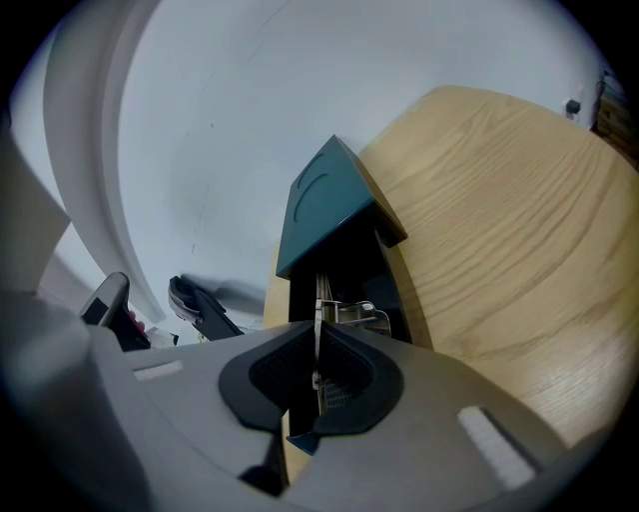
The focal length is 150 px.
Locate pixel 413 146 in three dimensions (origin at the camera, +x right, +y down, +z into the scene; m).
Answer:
(0.143, -0.162, 0.180)

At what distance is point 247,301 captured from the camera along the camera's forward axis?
900mm

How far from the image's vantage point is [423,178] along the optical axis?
155mm

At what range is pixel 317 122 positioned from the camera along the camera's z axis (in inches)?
9.46

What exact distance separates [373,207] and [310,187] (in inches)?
5.69

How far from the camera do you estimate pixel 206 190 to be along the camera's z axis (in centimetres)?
33.2

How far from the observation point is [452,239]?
0.113 meters

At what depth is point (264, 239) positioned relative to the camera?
0.483 m

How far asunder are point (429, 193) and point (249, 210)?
0.412 metres

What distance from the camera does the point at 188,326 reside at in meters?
1.276

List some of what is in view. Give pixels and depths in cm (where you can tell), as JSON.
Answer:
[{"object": "open container", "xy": [348, 264]}, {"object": "lid", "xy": [325, 204], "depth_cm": 16.9}]

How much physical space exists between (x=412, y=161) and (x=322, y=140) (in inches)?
7.33

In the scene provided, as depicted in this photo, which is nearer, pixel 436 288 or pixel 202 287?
pixel 436 288

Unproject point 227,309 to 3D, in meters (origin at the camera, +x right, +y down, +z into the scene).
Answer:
(-0.731, 0.447, 1.040)

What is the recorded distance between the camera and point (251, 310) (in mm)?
1038

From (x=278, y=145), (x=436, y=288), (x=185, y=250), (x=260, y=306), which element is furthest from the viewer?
(x=260, y=306)

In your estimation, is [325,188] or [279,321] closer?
[325,188]

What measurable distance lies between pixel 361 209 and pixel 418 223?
7.6cm
